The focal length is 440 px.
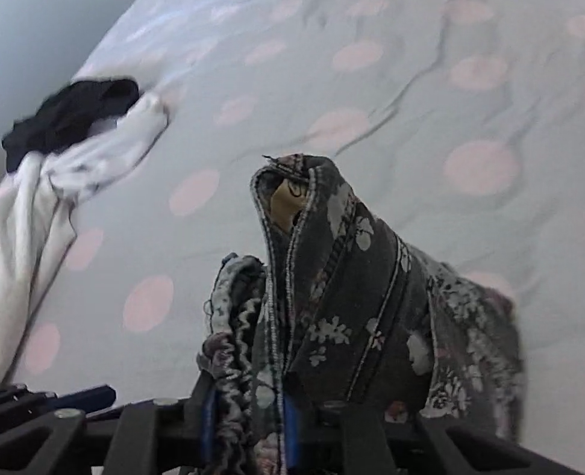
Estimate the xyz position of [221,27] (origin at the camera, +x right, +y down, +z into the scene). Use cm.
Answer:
(-13.7, -43.2, 83.7)

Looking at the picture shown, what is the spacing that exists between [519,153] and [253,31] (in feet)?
1.817

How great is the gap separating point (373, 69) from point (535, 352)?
402mm

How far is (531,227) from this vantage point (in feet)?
1.115

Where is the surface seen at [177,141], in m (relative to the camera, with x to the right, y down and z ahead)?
(-0.167, -0.144, 0.635)

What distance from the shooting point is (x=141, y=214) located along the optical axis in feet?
1.865

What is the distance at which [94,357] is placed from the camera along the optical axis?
1.498 ft

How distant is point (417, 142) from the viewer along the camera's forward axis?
0.445 m

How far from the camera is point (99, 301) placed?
505 millimetres

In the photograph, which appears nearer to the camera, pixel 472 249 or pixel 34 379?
pixel 472 249

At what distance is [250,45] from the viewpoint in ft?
2.389

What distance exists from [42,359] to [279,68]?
52.7cm

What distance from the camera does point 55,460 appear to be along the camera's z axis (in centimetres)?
5.9

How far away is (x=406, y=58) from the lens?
53.3cm

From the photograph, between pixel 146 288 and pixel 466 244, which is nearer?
pixel 466 244

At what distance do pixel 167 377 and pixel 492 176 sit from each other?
1.180 feet

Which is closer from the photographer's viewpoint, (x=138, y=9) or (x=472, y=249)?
(x=472, y=249)
